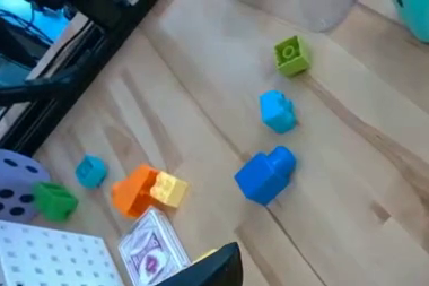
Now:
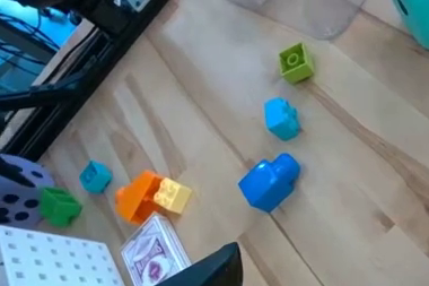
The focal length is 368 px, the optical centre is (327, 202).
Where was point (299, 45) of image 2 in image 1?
[295, 38]
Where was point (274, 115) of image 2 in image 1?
[270, 108]
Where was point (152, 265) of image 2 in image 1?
[149, 258]
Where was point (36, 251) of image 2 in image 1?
[32, 246]
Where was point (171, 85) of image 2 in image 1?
[166, 79]
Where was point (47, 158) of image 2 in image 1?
[43, 153]
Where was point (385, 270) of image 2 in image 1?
[381, 262]
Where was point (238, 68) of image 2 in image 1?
[234, 61]
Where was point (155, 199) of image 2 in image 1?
[151, 193]
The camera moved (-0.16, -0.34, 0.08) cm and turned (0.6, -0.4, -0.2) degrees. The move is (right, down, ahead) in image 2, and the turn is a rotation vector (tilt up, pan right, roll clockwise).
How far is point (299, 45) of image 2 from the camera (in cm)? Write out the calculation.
In image 1: (295, 38)
Lens distortion: small
With the camera's turn undone = (295, 38) rotated by (-0.6, 0.4, 0.2) degrees = (298, 43)
Parallax in y = 43 - 45 = -2 px, too small to triangulate
Depth: about 39.4 cm
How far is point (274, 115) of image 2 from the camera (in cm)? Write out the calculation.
In image 1: (270, 108)
Lens distortion: small
With the camera's turn undone = (270, 108) rotated by (-0.6, 0.4, 0.2) degrees = (273, 112)
Parallax in y = 112 - 115 = -3 px, too small to triangulate
Depth: about 37.0 cm
